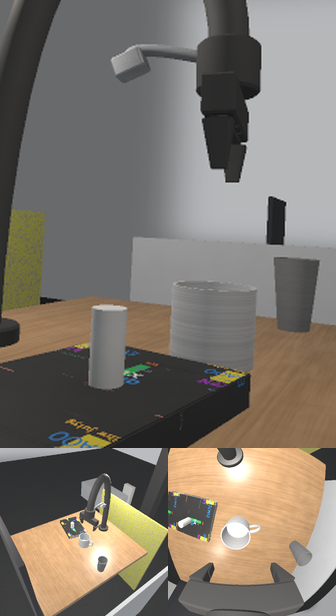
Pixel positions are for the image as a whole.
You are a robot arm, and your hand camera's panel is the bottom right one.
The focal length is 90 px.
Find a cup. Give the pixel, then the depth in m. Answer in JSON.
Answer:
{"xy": [299, 552], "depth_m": 0.296}

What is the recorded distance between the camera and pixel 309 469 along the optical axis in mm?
258

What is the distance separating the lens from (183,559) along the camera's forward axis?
390mm

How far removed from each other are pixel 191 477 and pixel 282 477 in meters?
0.341

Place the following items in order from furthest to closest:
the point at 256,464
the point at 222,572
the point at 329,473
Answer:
the point at 329,473 > the point at 222,572 > the point at 256,464

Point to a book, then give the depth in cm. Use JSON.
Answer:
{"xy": [192, 510], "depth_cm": 27.4}

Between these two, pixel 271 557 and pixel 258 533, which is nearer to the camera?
pixel 258 533

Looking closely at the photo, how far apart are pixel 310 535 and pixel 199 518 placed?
47.5cm

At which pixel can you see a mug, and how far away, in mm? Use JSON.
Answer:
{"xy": [237, 533], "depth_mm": 343}

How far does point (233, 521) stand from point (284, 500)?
0.655ft

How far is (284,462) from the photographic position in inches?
9.88

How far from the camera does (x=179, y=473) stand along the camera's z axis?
23.0 cm

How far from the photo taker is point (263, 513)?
0.323 m

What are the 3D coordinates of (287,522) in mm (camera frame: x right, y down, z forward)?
(140, -37, 341)

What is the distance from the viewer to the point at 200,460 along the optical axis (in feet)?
0.740

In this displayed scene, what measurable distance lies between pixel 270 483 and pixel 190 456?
0.341m

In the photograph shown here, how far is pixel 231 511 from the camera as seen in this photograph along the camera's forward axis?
1.028 ft

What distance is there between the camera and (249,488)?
0.286 meters

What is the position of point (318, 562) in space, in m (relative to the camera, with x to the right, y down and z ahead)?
(0.436, 0.197, 0.456)

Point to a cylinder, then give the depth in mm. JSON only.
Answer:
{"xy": [184, 522], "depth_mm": 245}

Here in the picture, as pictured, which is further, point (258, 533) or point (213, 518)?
point (258, 533)
